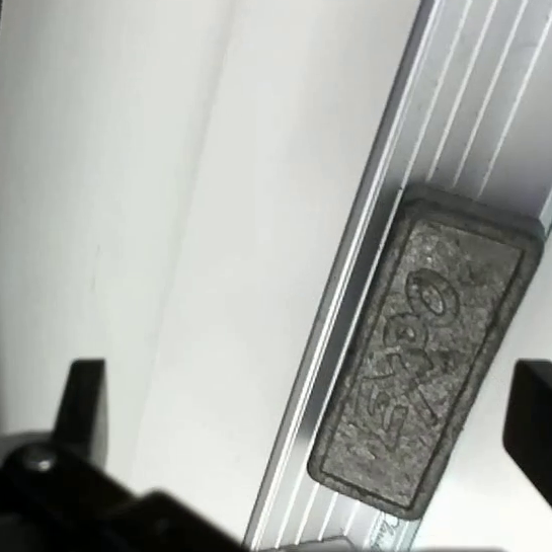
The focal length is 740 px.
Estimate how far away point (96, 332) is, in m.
0.713
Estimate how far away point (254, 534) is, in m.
0.341
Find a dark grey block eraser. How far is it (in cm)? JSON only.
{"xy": [464, 248], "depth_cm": 25.6}
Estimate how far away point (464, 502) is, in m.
0.316
